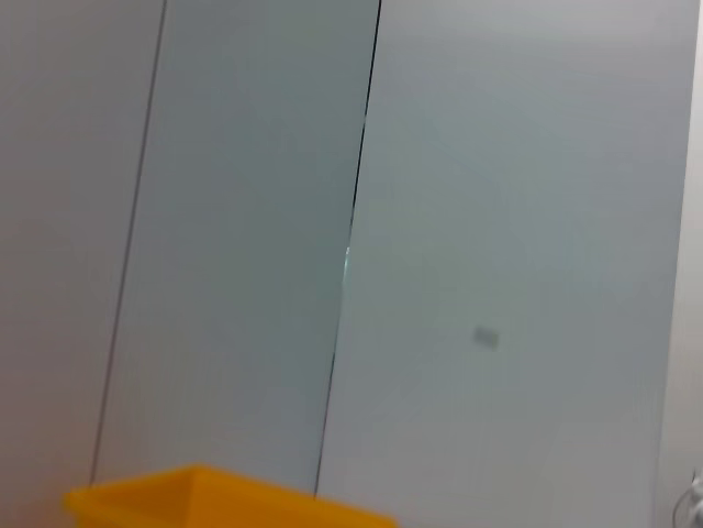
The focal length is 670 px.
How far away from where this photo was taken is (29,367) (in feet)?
1.53

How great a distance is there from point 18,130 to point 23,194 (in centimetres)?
4.2

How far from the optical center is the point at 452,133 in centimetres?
88.9

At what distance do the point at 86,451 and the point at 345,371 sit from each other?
0.43 metres

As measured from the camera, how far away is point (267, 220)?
0.73m

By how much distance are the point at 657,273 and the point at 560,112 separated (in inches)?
9.00

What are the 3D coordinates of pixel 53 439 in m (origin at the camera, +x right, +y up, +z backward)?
(-0.211, -0.125, -0.491)

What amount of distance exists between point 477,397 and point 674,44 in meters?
0.49

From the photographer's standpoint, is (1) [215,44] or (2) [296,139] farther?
(2) [296,139]

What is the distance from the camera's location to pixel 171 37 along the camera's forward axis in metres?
0.57

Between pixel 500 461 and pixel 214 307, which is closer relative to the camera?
pixel 214 307

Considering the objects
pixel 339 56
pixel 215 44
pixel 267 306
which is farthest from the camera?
pixel 339 56

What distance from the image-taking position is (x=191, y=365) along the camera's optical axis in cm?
62.8

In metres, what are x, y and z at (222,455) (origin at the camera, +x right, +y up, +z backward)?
(-0.125, -0.193, -0.690)

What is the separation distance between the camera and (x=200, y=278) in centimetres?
63.0

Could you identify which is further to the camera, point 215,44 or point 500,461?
point 500,461

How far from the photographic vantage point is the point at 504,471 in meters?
0.82

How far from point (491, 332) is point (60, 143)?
1.827 ft

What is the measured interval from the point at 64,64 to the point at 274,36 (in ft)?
0.94

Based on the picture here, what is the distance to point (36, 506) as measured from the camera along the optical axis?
483 mm

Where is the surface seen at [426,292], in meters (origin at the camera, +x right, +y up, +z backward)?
(0.108, -0.032, -0.876)

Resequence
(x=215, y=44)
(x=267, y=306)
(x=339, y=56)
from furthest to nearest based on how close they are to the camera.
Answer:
(x=339, y=56) → (x=267, y=306) → (x=215, y=44)

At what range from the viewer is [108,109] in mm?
514
